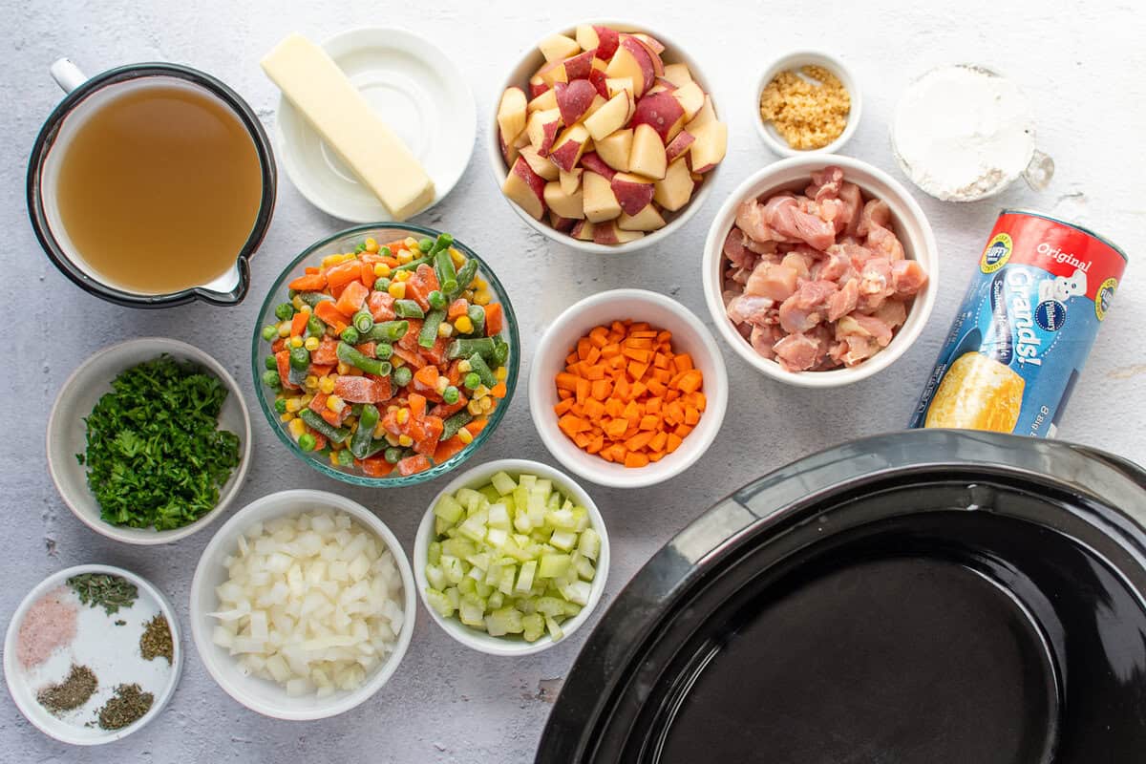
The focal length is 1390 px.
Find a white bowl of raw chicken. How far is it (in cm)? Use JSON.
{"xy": [796, 184], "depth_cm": 79.5}
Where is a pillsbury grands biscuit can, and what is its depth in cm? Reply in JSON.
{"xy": [1022, 327], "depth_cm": 77.4}
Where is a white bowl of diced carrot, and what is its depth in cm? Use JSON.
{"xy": [628, 387], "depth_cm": 81.4}
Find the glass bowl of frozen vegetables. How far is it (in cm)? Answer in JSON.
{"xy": [386, 354], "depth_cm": 76.0}
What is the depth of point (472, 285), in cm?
79.4
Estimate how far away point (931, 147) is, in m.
0.83
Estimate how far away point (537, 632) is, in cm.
80.7
